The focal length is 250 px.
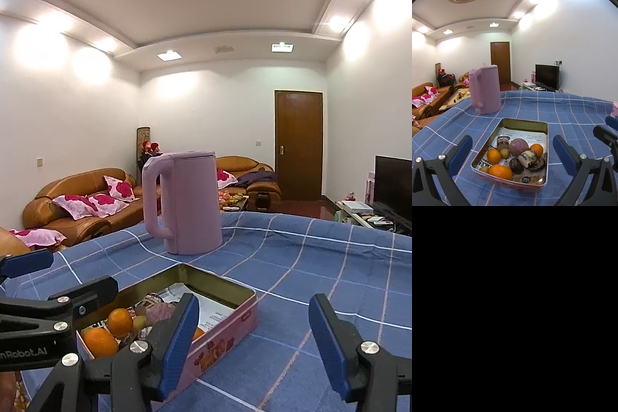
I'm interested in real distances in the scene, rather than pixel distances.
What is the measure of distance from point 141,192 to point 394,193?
3152mm

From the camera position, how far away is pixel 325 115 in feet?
12.861

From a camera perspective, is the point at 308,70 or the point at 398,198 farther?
the point at 308,70

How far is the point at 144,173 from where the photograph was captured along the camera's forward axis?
46.1 centimetres

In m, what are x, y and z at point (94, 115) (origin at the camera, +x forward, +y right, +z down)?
(3.315, -1.740, -1.388)

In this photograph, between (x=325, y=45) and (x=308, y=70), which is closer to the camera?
(x=325, y=45)

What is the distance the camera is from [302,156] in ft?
13.670

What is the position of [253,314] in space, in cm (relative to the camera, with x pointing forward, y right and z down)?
(27.2, 5.5, 13.0)

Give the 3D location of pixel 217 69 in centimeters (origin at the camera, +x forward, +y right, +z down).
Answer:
(417.2, 10.0, -258.3)

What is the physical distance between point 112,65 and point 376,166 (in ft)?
13.701

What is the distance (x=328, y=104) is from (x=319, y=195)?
1.754m

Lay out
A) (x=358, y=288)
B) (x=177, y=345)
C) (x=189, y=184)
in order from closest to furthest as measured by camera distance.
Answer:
(x=177, y=345), (x=358, y=288), (x=189, y=184)

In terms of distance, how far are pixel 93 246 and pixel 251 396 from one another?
462 mm

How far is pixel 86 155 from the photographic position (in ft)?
10.550

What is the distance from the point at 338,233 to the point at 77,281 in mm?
518

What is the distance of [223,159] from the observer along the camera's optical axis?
4111 mm

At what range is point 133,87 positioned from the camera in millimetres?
4297

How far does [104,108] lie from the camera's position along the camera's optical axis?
3.523 meters

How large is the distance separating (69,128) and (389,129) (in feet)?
12.092

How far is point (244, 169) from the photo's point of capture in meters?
4.042

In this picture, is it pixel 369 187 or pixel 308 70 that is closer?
pixel 369 187

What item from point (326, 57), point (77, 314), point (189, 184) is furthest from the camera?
point (326, 57)

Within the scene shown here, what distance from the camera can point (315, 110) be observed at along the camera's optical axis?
3.951 meters
